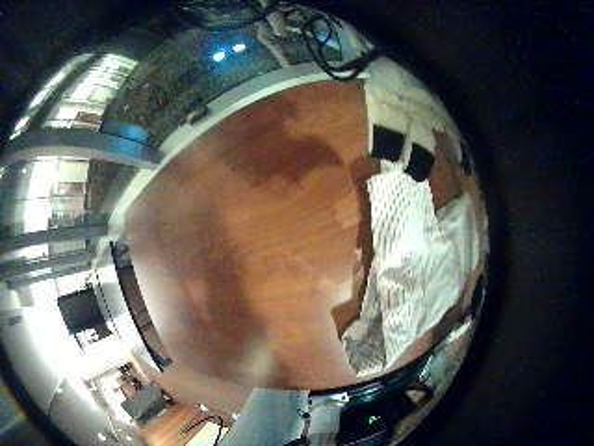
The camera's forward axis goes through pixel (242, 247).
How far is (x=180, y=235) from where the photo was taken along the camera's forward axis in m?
0.283

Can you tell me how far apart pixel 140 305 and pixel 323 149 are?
271.8 centimetres

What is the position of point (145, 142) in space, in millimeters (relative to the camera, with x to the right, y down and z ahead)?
(-592, -651, 610)

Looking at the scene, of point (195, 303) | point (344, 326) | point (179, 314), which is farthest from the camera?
point (179, 314)

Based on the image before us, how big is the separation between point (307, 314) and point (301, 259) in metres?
0.092

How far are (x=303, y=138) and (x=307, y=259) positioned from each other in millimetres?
182

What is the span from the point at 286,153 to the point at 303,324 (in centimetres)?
26.9

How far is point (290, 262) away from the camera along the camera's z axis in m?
0.197

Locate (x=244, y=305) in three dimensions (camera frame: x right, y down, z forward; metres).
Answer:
(0.004, 0.105, 0.239)

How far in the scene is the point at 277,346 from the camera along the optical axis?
0.221m

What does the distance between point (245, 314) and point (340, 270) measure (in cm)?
17.6

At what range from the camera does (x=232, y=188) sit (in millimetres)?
221

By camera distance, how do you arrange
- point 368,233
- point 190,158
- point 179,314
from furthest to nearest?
1. point 179,314
2. point 190,158
3. point 368,233

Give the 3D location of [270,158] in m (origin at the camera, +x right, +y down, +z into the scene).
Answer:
(0.044, -0.136, 0.189)

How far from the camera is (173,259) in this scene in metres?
0.303

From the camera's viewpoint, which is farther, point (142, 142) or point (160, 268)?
point (142, 142)

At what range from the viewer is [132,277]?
186.3cm

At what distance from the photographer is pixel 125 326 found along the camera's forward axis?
0.654m

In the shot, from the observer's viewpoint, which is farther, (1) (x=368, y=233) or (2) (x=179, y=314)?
(2) (x=179, y=314)

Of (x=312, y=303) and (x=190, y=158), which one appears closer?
(x=312, y=303)

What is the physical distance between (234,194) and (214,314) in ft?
0.791

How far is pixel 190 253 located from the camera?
0.913 feet

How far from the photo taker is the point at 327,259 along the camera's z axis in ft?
0.572
